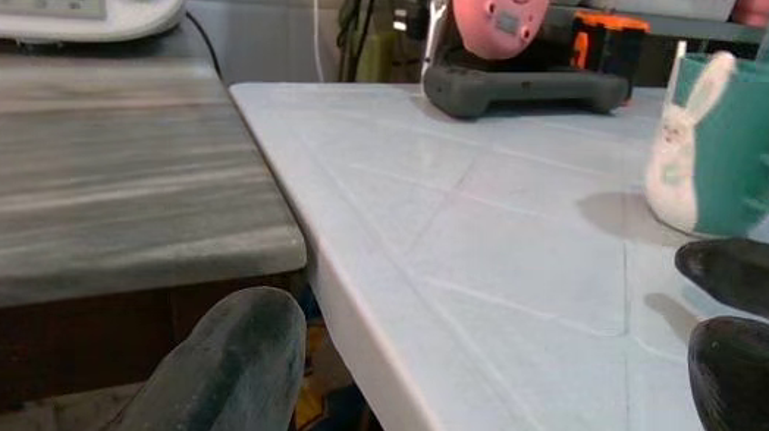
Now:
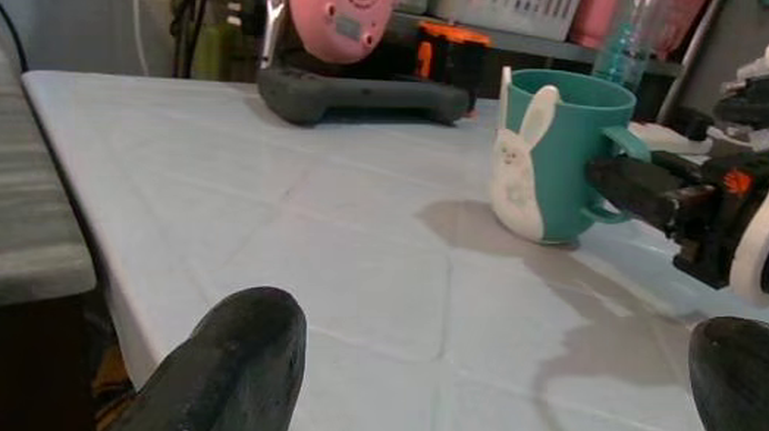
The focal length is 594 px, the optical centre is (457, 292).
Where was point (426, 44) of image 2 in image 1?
[582, 34]
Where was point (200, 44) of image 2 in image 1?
[364, 52]
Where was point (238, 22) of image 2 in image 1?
[403, 27]
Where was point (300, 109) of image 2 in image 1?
[464, 104]
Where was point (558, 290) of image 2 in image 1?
hidden
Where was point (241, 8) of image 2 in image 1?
[406, 13]
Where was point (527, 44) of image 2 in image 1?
[687, 27]
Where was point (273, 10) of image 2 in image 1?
[436, 13]
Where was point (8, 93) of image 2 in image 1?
[220, 103]
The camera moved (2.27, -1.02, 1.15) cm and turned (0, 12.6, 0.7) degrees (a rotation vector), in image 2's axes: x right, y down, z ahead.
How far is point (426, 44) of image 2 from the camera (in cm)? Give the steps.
Same point in image 1: (582, 34)
Lens distortion: small
With the camera's turn undone = (582, 34) rotated by (0, -12.6, -0.7) degrees = (447, 39)
Parallax in x = 447 - 426 = 21 px
Pixels from centre = 447 - 457 = -10 px
Depth = (focal length · move right - pixels from centre · move ahead) / parallax = (594 · 2.27 - (-10) · 1.15) / 21 = (1348.38 - (-11.5)) / 21 = 1359.88 / 21 = 64.8 cm
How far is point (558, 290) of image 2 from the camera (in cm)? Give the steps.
Same point in image 1: hidden, so can't triangulate
Estimated depth ≈ 33.6 cm
